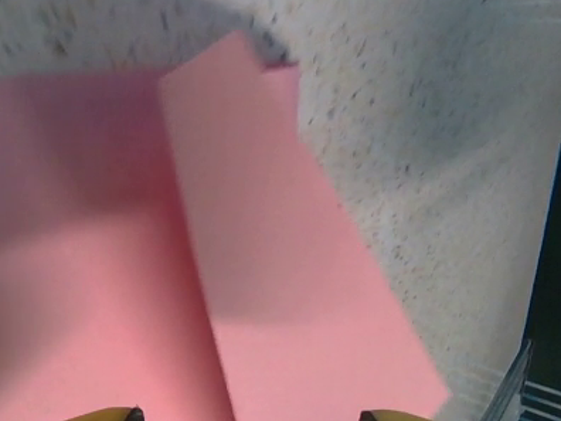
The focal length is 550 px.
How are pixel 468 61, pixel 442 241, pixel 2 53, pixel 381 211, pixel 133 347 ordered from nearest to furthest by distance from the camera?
pixel 2 53 < pixel 133 347 < pixel 381 211 < pixel 468 61 < pixel 442 241

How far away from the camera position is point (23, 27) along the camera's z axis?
0.085 m

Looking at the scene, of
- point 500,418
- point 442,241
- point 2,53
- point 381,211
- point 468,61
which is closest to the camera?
point 2,53

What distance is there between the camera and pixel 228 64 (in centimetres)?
11.5

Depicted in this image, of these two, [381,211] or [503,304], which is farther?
[503,304]

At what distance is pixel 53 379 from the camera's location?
10.3 cm

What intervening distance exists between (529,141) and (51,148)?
406 millimetres

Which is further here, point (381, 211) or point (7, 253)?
point (381, 211)

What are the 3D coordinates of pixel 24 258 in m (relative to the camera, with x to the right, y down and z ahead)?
(-0.045, 0.008, 0.093)

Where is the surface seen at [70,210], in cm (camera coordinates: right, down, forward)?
(-3.9, 0.0, 9.9)

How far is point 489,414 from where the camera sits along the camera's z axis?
0.549 meters

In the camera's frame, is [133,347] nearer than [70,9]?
No

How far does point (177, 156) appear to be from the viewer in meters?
0.118

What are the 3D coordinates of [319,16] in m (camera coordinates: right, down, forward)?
(0.011, -0.054, 0.156)

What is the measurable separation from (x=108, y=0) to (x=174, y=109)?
0.98 inches

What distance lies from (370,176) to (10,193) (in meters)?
0.140

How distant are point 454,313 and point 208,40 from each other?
280 millimetres

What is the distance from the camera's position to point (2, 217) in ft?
0.289

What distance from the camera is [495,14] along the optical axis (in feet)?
0.960

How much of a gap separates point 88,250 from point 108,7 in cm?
4.5

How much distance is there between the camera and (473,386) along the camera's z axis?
453 millimetres

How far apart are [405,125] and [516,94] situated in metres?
0.177

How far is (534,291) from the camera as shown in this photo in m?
0.674
